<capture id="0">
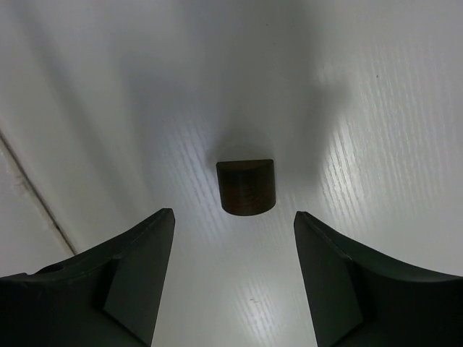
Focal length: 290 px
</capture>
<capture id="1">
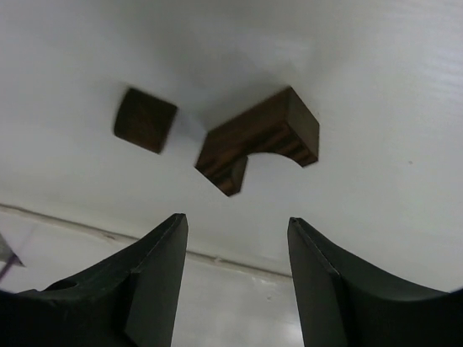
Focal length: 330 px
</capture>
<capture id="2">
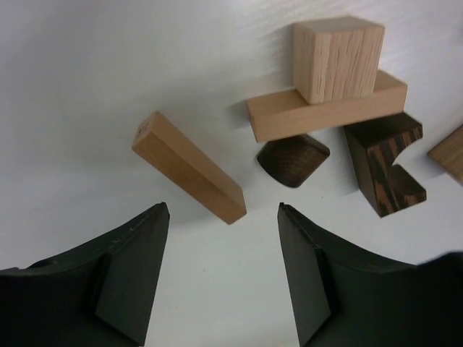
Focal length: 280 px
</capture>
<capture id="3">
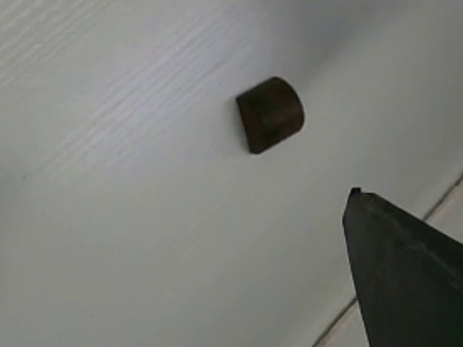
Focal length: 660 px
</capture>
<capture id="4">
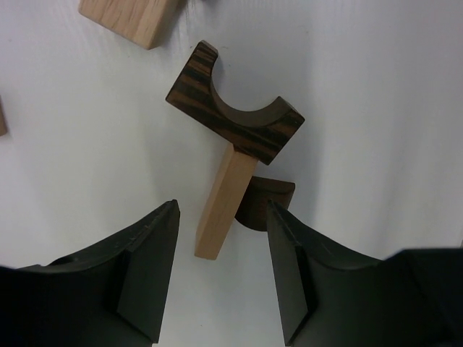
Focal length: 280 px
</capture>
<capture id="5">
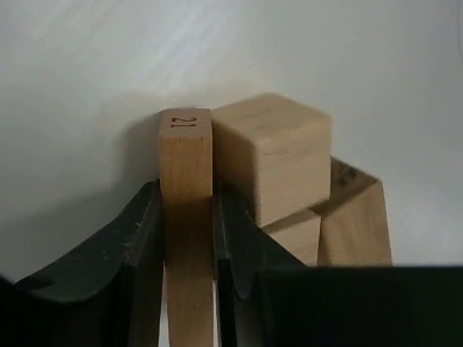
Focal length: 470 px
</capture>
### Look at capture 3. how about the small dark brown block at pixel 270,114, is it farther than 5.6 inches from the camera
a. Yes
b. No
a

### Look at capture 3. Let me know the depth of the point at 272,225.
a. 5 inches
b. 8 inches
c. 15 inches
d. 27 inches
c

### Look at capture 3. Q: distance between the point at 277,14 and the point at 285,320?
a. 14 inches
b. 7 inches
b

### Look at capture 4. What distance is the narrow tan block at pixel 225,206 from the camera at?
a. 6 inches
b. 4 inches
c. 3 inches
a

